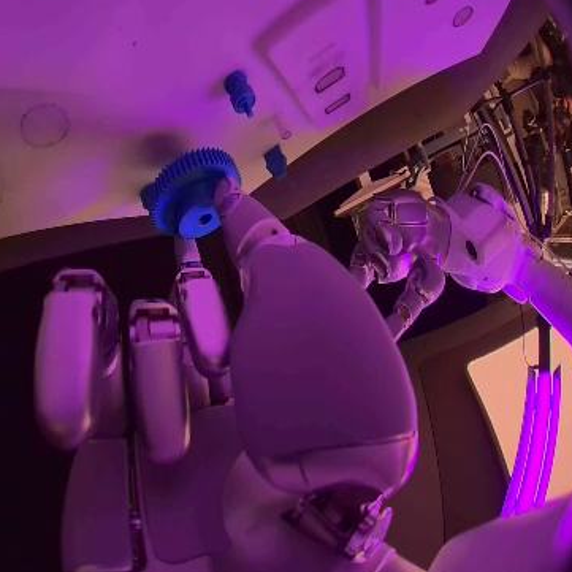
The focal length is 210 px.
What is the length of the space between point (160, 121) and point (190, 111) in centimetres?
1.8

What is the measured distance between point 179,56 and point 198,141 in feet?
0.222

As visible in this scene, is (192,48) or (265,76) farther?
(265,76)

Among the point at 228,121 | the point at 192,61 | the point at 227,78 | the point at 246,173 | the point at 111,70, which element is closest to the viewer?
the point at 111,70

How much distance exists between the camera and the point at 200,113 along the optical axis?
0.105 meters

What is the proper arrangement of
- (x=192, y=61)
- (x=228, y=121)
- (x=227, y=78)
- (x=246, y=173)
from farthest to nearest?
(x=246, y=173) → (x=228, y=121) → (x=227, y=78) → (x=192, y=61)

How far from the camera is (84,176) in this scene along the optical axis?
83 mm

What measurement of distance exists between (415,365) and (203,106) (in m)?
2.931

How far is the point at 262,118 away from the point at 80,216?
0.156 meters

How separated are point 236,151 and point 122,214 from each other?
4.48 inches

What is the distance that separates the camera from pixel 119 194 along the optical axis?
121 mm

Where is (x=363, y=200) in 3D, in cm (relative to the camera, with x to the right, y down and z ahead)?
(57.9, -48.8, 147.9)

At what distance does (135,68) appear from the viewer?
5.5cm

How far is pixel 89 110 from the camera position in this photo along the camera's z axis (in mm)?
54

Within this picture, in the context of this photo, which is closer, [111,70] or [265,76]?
[111,70]

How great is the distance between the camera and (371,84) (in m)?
0.150

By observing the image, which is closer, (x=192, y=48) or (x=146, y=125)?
(x=192, y=48)

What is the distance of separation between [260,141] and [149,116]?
10.9 centimetres

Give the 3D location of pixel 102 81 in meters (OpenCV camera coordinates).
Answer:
(-0.071, -0.068, 0.048)

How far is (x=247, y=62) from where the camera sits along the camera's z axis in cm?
8.9

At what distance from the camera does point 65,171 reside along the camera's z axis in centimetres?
6.8

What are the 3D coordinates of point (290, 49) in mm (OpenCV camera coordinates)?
(8, -97, 85)

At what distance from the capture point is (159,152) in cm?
11.4
